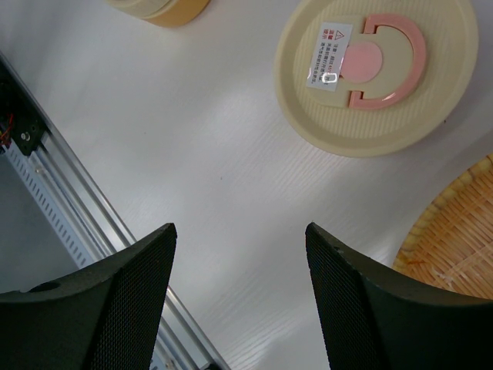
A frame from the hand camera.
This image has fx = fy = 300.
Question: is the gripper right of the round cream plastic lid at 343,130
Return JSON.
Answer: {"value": false}

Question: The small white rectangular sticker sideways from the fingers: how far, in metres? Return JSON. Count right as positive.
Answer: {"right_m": 0.058}

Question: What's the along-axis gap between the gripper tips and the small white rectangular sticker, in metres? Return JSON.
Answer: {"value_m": 0.109}

